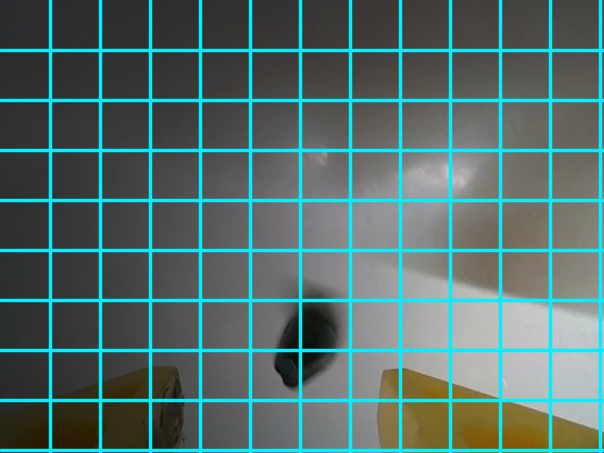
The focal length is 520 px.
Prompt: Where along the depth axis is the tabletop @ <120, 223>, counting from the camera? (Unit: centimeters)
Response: Around 13.8 centimetres.

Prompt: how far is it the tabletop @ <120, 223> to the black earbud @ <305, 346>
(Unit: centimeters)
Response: Approximately 6.0 centimetres.

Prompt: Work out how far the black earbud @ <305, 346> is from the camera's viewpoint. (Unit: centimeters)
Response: 12.3 centimetres or so.

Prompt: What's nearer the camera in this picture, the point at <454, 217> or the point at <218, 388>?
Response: Should be the point at <454, 217>.

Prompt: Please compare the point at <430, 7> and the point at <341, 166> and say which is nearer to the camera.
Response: It looks like the point at <430, 7> is nearer.

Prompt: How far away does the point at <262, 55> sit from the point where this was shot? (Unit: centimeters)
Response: Maybe 9.2 centimetres.

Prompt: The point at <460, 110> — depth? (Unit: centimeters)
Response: Around 8.3 centimetres.

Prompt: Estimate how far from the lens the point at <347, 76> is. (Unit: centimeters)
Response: Roughly 8.8 centimetres from the viewpoint.

